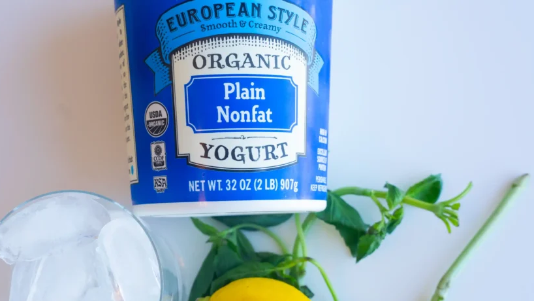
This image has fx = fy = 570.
The depth of the green leaf at (254, 220) is 11.3 inches.
